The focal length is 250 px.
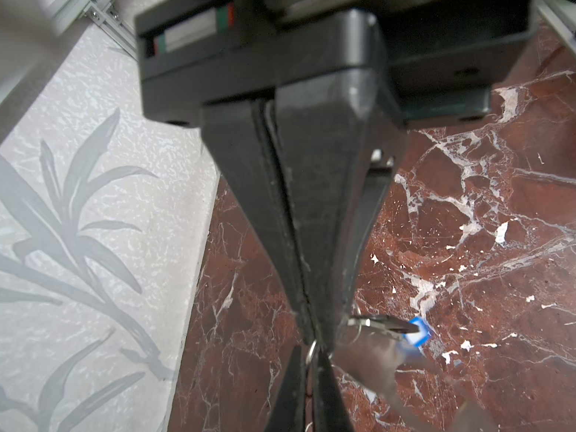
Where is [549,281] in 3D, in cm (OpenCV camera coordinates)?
(27.9, 6.5, 24.1)

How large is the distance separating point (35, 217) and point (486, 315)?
63.8cm

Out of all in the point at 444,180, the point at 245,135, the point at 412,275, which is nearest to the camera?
the point at 245,135

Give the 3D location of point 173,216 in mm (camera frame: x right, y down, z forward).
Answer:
(-262, 2, 609)

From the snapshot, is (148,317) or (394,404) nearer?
(394,404)

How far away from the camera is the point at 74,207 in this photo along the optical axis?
463mm

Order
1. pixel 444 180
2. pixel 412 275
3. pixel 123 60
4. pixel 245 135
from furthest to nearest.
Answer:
pixel 123 60 → pixel 444 180 → pixel 412 275 → pixel 245 135

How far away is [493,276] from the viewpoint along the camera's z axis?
0.888 ft

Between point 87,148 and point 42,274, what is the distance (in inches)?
8.66

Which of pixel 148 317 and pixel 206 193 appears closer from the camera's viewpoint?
pixel 148 317

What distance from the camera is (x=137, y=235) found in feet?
1.76

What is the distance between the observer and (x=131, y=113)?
58.5cm

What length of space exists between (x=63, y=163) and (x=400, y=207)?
56.9cm

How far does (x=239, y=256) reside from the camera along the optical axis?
52.9 centimetres

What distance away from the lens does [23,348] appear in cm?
38.0

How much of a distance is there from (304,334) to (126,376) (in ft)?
1.72

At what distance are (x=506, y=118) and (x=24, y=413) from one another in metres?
0.76

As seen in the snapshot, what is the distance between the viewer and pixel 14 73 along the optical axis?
408 mm

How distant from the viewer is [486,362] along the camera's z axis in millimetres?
246

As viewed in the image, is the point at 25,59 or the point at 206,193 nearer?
the point at 25,59

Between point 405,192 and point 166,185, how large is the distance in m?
0.52

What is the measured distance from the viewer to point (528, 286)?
9.82 inches

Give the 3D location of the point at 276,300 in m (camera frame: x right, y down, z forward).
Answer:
(-0.017, 0.135, 0.431)
